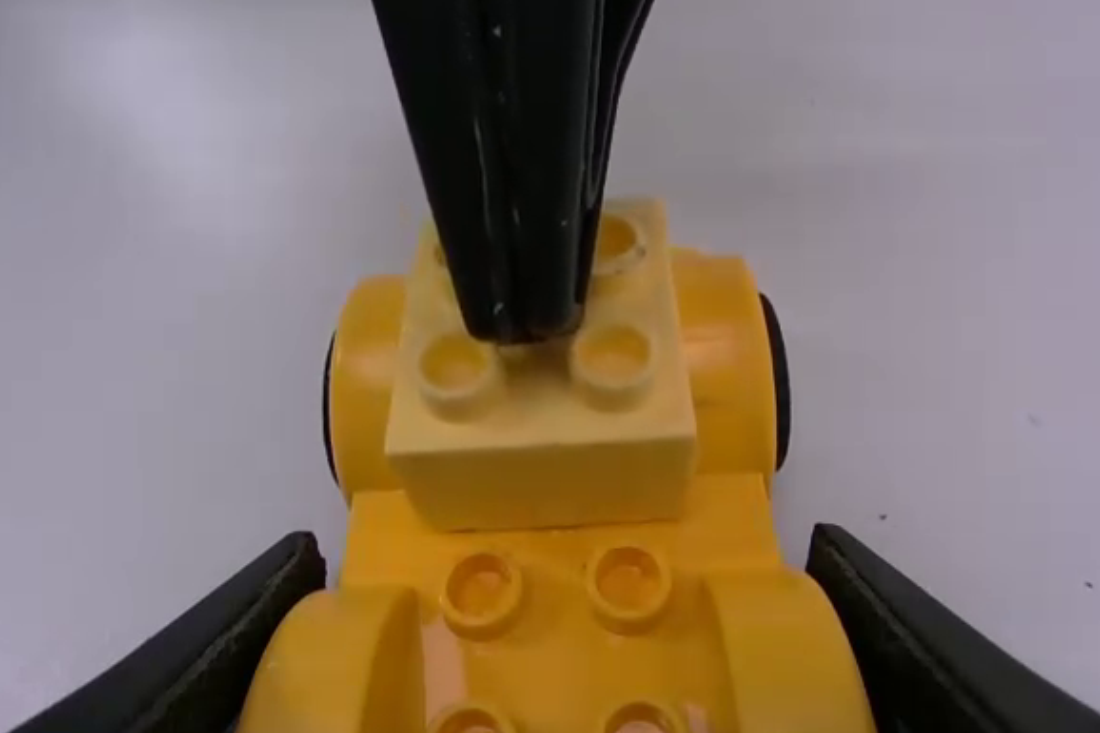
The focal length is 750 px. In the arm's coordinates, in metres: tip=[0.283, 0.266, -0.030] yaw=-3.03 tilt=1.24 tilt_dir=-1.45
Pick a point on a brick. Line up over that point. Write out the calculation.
Brick: at (550, 475)
Going straight down, the gripper lands at: (567, 571)
Offset right in the picture ≈ -0.001 m
Offset up in the picture ≈ 0.003 m
Picture right, in the arm's axes = (cos(yaw), sin(yaw)) = (cos(-3.03), sin(-3.03)) = (-0.994, -0.111)
Picture up, in the arm's axes = (-sin(yaw), cos(yaw)) = (0.111, -0.994)
Move = offset right × picture right + offset up × picture up = -0.001 × (-0.994, -0.111) + 0.003 × (0.111, -0.994) = (0.001, -0.003) m
Goal = tip + move = (0.283, 0.266) + (0.001, -0.003) = (0.284, 0.263) m
Distance to move = √(0.001² + (-0.003)²) = 0.003 m
Lined up already (within 0.02 m)? 0.003 < 0.02, so yes
